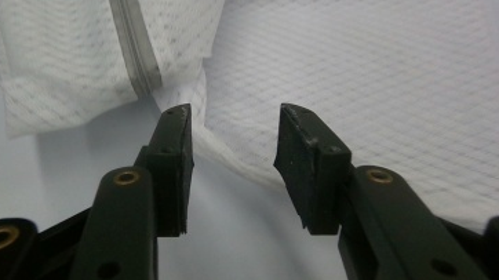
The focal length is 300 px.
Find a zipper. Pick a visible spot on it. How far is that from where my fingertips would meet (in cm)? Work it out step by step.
Where the fingertips would meet: pixel (242, 137), depth ~ 11.2 cm
Zipper: pixel (130, 43), depth ~ 12.0 cm
Forward = object depth - fingertip depth = 12.0 - 11.2 = 0.8 cm
Right of the fingertips ~ -4.4 cm
Down from the fingertips ~ -3.7 cm
Total distance = sqrt(forward**2 + right**2 + down**2) = sqrt(0.8**2 + (-4.4)**2 + (-3.7)**2) = 5.8 cm
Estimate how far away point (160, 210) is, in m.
0.075
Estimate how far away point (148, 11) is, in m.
0.122
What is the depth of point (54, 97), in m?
0.126
